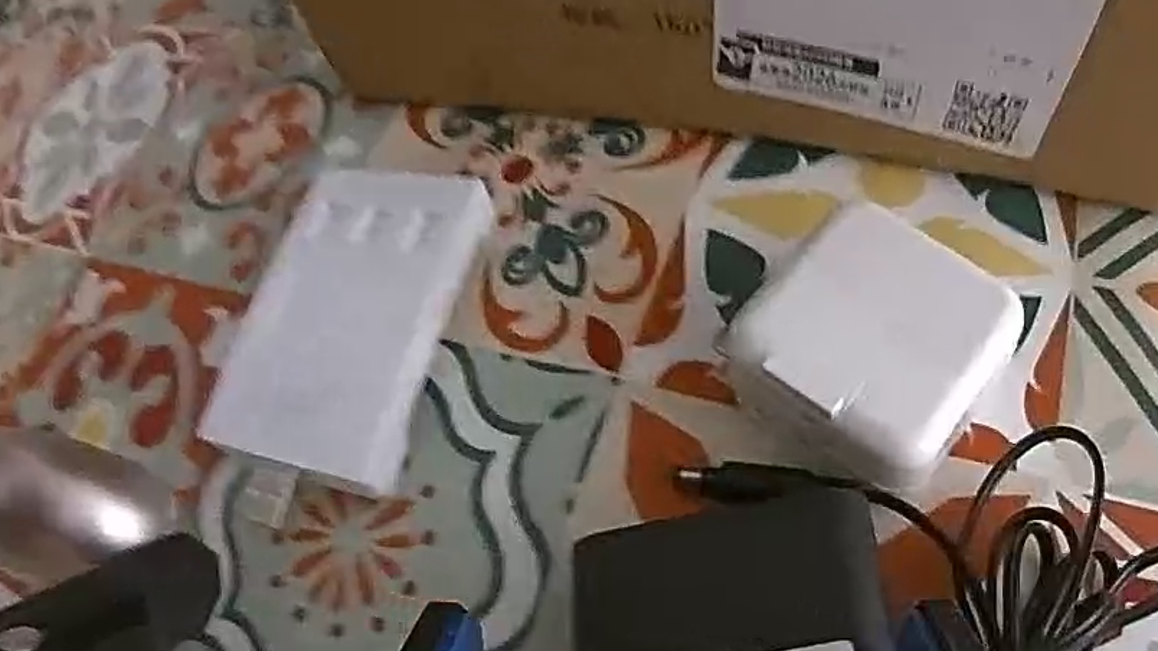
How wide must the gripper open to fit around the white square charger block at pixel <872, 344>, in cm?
Approximately 4.3 centimeters.
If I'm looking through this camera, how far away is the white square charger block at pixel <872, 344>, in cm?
15.5 centimeters from the camera.
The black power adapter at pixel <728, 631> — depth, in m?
Depth: 0.134 meters.
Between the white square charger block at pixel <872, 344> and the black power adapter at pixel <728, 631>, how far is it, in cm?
~5.6 centimeters
